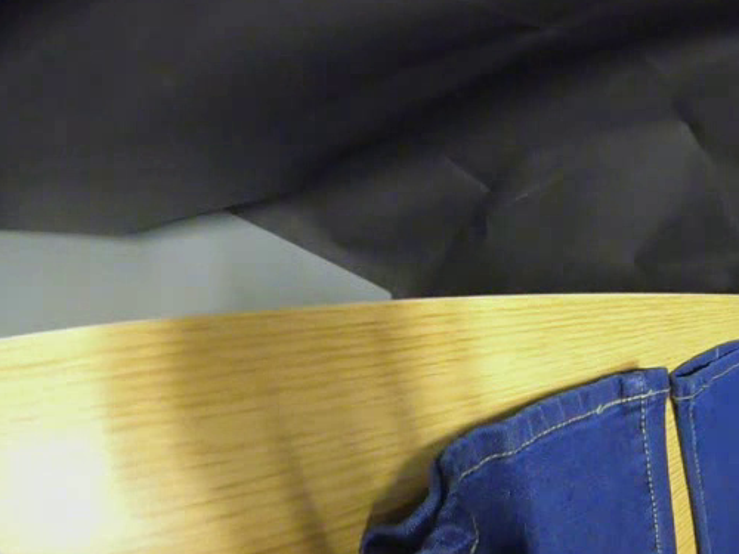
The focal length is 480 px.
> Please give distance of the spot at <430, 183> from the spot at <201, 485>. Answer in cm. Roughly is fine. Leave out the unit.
76
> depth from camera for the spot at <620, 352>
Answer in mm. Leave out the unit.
207
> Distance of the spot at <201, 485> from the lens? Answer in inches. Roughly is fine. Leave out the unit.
4
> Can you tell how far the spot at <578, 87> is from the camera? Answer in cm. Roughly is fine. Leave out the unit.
55
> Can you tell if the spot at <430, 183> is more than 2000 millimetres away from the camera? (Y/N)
N
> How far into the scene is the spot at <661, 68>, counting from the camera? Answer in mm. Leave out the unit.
479
